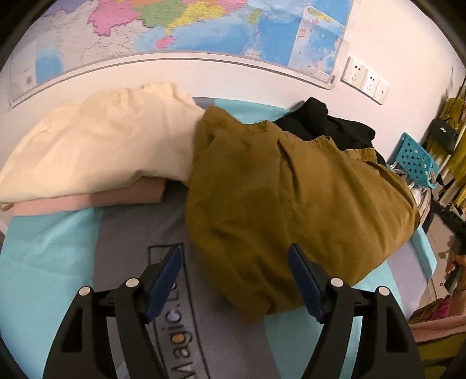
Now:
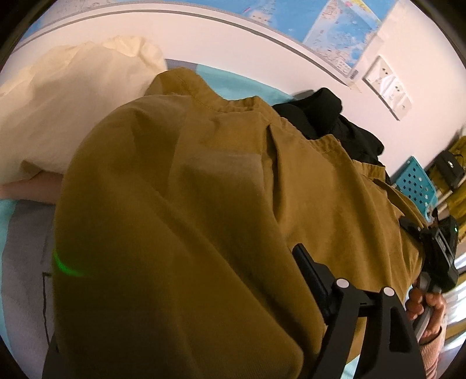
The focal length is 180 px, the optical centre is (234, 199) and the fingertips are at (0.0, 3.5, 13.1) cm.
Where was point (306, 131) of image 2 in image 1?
[304, 135]
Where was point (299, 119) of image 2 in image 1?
[297, 127]
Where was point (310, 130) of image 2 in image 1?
[307, 133]
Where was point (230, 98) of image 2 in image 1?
[247, 121]
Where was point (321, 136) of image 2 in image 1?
[315, 137]
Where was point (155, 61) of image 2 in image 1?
[188, 101]
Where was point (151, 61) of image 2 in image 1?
[185, 101]
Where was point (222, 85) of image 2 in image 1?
[236, 112]
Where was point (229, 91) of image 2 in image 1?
[241, 115]
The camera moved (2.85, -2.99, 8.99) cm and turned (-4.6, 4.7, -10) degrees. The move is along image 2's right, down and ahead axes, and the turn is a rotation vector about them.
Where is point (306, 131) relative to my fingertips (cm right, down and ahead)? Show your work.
Same point in image 1: (304, 135)
Lens distortion: too large to triangulate
Depth by eye ~ 27.8 cm
Right of the camera ~ 12.6 cm
Down from the camera ~ -11.9 cm
From the fingertips = (right, down, depth) - fingertips = (12.6, -11.9, 27.8) - (0.0, 3.5, 13.1) = (12.6, -15.4, 14.7) cm
If I closed now, would that point be between the fingertips? no
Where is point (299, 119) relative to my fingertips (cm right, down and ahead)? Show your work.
Same point in image 1: (297, 127)
Lens distortion: too large to triangulate
Depth by eye ~ 27.8 cm
Right of the camera ~ 11.4 cm
Down from the camera ~ -14.1 cm
From the fingertips = (right, down, depth) - fingertips = (11.4, -14.1, 27.8) - (0.0, 3.5, 13.1) = (11.4, -17.6, 14.7) cm
If I closed now, would that point be between the fingertips? no
